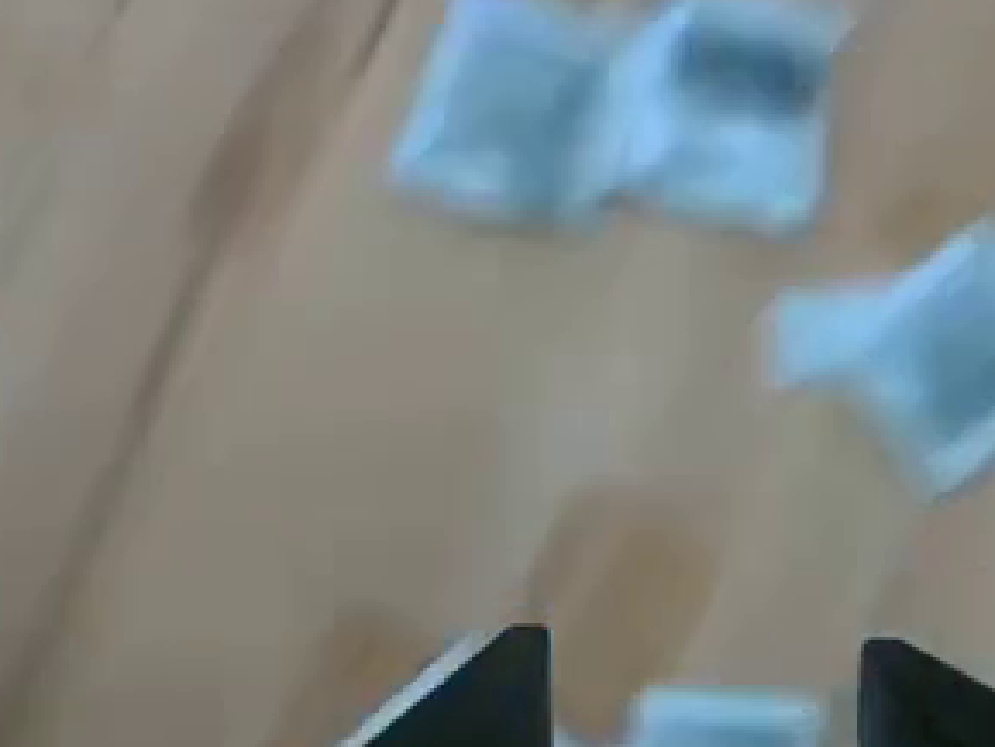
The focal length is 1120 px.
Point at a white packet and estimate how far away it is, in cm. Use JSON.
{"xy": [507, 153], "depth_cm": 27.2}
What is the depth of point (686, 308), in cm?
28.2
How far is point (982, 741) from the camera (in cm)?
8.2
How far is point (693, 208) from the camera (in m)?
0.280
